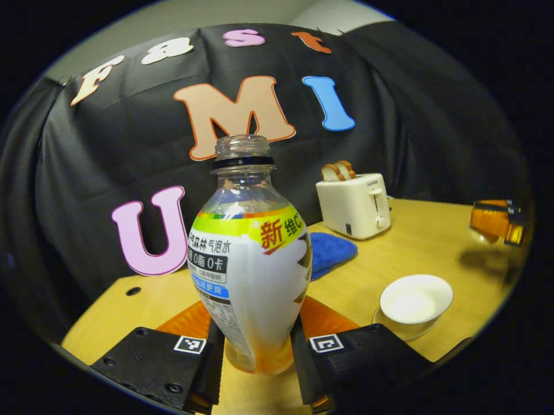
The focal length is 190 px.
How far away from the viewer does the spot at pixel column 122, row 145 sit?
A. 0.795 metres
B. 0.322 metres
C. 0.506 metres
C. 0.506 metres
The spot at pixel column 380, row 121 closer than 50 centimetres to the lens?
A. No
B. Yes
A. No
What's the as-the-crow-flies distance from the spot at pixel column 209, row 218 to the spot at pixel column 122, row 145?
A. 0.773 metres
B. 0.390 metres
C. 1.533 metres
A. 0.773 metres
